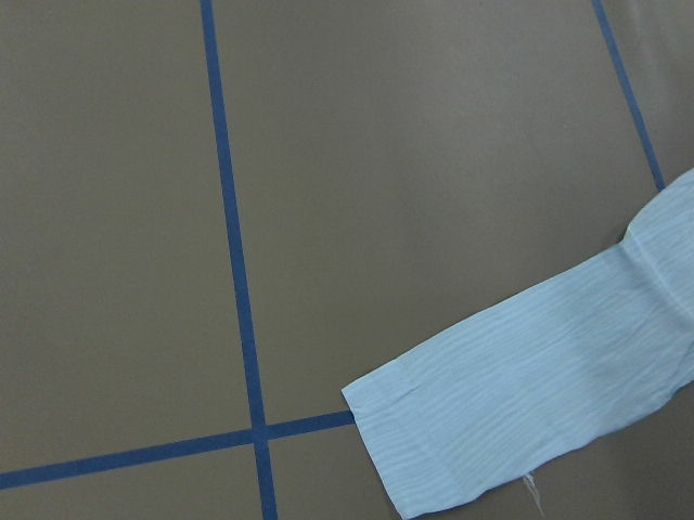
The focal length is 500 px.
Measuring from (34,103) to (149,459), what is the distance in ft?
0.931

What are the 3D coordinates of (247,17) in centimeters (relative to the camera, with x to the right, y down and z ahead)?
(-8.8, -21.7, 44.5)

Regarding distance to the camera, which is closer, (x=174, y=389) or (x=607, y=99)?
(x=174, y=389)

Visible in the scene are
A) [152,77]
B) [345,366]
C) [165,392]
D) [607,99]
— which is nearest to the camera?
[165,392]

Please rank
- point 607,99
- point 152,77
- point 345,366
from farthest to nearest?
1. point 607,99
2. point 152,77
3. point 345,366

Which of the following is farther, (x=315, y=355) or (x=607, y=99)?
(x=607, y=99)

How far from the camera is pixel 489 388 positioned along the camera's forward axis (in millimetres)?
394

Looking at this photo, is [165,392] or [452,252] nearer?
[165,392]

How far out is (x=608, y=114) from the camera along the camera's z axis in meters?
0.490

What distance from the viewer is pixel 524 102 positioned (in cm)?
47.5

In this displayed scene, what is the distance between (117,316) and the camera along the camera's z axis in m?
0.360

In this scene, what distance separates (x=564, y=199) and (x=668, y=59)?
0.728ft

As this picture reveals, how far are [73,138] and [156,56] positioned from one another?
0.097 metres

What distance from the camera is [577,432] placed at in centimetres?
39.8

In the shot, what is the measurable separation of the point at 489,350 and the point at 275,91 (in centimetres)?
27.9

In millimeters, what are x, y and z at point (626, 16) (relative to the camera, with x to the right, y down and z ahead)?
(294, -260, 529)

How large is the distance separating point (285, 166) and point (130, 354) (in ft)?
0.611

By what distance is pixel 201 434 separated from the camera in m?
0.350

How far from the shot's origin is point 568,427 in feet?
1.304

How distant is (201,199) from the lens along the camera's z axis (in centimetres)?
39.4

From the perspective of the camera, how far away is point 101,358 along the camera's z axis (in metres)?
0.351

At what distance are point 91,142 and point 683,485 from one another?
542 mm

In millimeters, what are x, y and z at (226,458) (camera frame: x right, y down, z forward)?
(-84, 135, 349)
